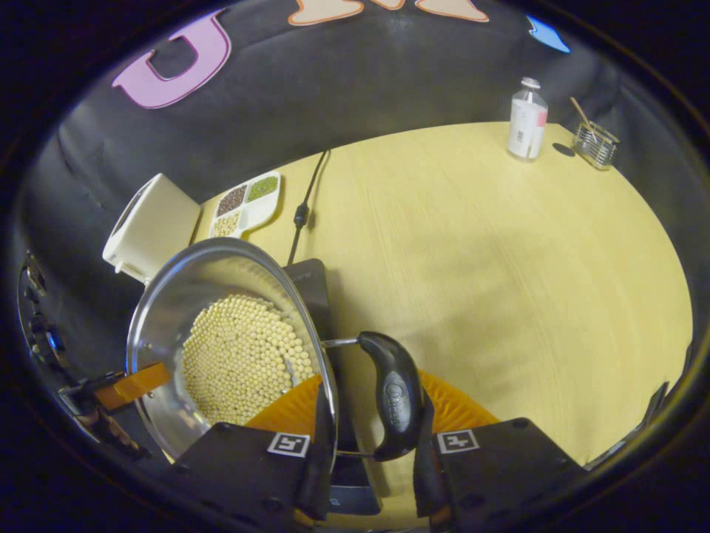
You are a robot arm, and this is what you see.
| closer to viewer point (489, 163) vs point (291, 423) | point (291, 423) |
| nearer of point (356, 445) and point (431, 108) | point (356, 445) |
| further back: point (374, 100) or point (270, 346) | point (374, 100) |
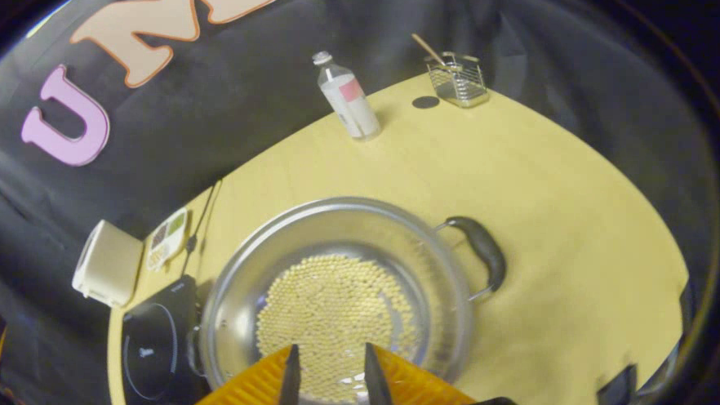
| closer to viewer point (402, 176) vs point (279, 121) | point (402, 176) |
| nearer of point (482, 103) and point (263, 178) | point (482, 103) |
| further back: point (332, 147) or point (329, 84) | point (332, 147) |
